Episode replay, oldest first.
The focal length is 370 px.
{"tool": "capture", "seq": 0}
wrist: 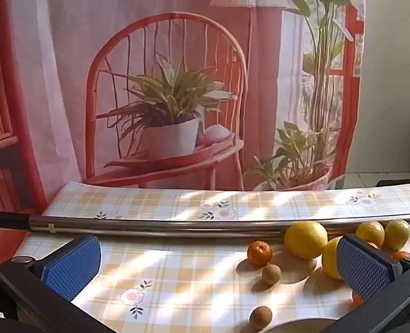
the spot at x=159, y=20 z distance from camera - 71.1 centimetres
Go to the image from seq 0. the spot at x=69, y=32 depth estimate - 62.8 centimetres
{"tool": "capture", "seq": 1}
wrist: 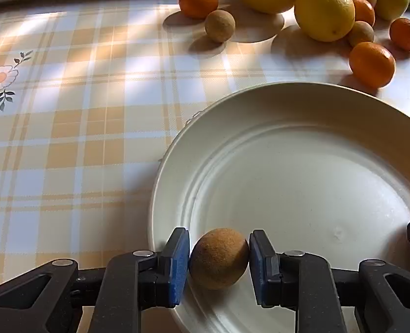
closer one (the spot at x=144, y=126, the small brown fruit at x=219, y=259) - the small brown fruit at x=219, y=259
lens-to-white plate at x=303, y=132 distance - 22.6 centimetres
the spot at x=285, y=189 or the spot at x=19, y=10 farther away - the spot at x=19, y=10
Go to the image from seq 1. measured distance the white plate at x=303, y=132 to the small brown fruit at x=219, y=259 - 11.9 centimetres
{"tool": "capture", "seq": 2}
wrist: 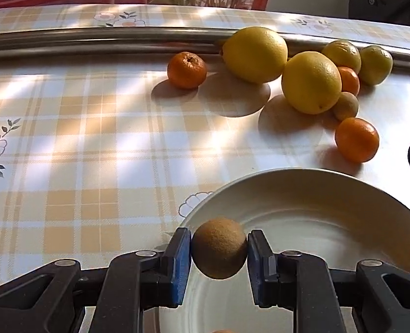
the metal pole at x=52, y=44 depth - 32.0 centimetres
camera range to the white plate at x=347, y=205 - 24.0 centimetres
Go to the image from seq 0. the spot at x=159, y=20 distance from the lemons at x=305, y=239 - 51.6 centimetres
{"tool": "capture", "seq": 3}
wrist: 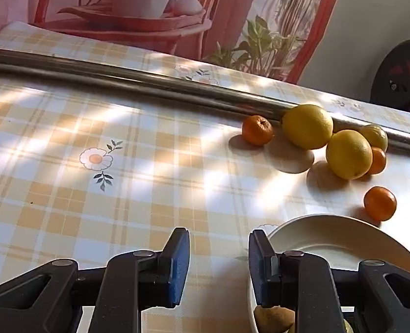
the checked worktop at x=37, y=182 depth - 28.7 centimetres
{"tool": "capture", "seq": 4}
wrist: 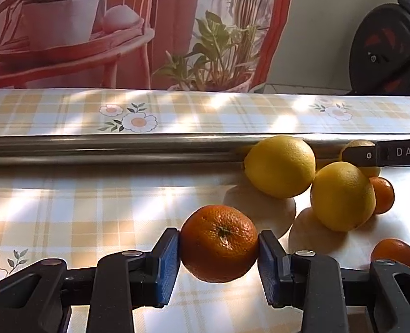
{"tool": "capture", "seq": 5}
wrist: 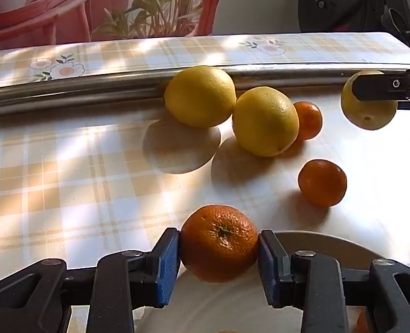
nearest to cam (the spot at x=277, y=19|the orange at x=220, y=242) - the orange at x=220, y=242
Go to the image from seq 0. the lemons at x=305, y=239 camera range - 48.1 centimetres
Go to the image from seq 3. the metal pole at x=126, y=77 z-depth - 41.0 centimetres
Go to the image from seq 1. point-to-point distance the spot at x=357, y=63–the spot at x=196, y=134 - 15.4 centimetres
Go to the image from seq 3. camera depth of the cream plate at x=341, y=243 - 31.5 centimetres
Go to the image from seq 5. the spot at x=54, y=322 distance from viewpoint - 7.4 centimetres
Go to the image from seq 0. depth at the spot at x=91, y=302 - 43.6 centimetres
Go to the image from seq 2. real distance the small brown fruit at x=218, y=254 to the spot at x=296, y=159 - 16.6 centimetres
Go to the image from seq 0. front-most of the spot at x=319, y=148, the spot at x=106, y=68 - the spot at x=106, y=68
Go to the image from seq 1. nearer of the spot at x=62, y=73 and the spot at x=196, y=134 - the spot at x=196, y=134
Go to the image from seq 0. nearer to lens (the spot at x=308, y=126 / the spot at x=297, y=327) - the spot at x=297, y=327
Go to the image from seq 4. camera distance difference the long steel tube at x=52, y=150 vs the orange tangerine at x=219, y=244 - 16.0 centimetres
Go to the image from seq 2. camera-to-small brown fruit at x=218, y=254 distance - 13.9 centimetres
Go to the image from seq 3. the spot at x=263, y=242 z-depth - 12.9 centimetres
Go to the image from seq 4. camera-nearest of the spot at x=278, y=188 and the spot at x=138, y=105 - the spot at x=278, y=188
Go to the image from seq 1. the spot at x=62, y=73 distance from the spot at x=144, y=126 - 8.6 centimetres
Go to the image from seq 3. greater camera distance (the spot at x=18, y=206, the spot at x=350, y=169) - the spot at x=350, y=169
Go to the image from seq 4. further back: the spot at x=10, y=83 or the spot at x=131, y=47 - the spot at x=131, y=47
